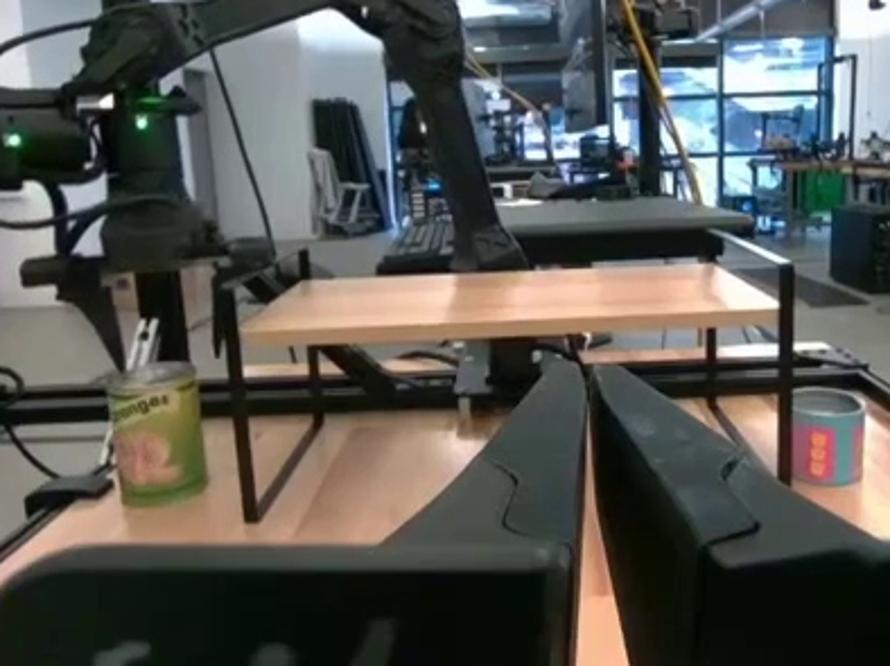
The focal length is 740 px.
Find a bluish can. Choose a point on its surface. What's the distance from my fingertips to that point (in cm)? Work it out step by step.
Where the fingertips would meet: pixel (593, 391), depth ≈ 10.9 cm
Bluish can: pixel (827, 407), depth ≈ 58.7 cm
Ahead = object depth - fingertip depth = 58.7 - 10.9 = 47.8 cm
Right of the fingertips ≈ 23.4 cm
Down from the fingertips ≈ 9.5 cm
Total distance = √(ahead² + right² + down²) = √(47.8² + 23.4² + 9.5²) = 54.1 cm
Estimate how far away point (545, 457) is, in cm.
7.5
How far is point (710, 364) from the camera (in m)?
0.77
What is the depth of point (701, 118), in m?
5.61
